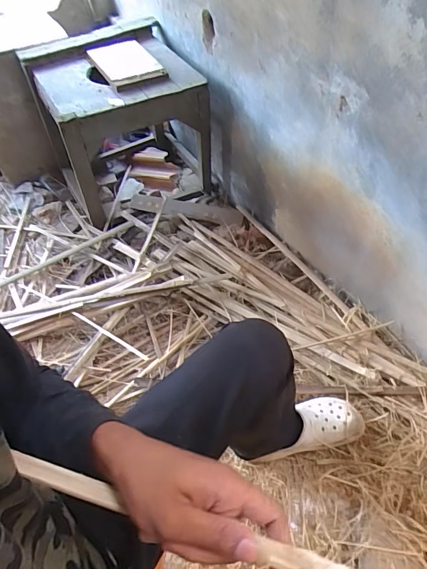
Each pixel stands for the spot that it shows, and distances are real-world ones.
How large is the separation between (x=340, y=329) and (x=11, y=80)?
119.4 centimetres

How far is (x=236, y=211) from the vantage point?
1354 mm

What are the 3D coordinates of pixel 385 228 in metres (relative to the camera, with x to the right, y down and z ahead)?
(0.362, -0.118, 0.860)

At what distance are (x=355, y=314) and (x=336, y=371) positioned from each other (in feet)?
0.586

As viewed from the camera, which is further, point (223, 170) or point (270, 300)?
point (223, 170)

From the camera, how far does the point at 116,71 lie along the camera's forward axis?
121.0 centimetres

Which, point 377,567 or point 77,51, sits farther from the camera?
point 77,51

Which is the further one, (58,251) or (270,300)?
(58,251)

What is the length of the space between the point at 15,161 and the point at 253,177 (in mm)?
857

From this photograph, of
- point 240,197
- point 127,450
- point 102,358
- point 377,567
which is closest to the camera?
point 127,450

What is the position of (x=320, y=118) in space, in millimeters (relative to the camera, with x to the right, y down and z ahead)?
(231, -360, 883)

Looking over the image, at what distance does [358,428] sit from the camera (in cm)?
82.4

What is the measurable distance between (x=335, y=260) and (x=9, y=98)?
1.106 m

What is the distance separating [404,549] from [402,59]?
81.9cm

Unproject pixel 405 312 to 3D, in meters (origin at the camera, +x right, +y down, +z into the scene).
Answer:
(0.442, 0.064, 0.939)

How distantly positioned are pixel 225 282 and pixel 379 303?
39.3 cm

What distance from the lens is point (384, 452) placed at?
2.687ft

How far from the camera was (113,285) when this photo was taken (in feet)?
3.643

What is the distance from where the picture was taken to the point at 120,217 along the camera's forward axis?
1324 millimetres

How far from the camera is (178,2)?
3.842ft

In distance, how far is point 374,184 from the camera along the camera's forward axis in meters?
0.835

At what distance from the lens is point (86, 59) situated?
4.114ft

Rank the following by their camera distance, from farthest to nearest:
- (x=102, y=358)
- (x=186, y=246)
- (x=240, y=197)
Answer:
(x=240, y=197)
(x=186, y=246)
(x=102, y=358)
